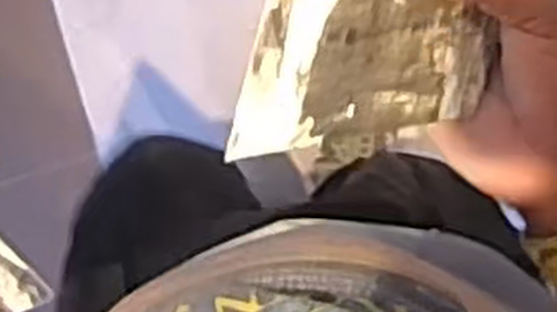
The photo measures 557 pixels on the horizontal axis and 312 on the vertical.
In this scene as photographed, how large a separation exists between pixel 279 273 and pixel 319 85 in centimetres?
9.1

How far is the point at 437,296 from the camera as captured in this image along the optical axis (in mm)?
441

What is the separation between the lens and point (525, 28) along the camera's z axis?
0.39 meters

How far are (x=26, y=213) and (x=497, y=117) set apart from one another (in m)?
1.20

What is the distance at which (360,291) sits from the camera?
42.6cm

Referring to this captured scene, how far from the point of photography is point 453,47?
16.21 inches

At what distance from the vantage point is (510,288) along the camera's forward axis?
1.853 feet

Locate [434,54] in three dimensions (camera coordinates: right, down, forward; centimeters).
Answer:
(6.1, -4.0, 40.9)

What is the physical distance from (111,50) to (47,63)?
97mm

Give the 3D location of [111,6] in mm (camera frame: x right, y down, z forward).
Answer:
(-243, -218, 1511)

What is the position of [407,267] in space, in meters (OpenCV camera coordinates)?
(0.057, 0.049, 0.468)

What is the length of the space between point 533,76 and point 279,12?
10.3 centimetres

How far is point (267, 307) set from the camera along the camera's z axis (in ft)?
1.30

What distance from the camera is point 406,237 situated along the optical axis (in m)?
0.57

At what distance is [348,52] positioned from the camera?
1.288 feet

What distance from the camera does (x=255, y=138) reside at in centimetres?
38.1

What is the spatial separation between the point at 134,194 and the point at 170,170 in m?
0.05
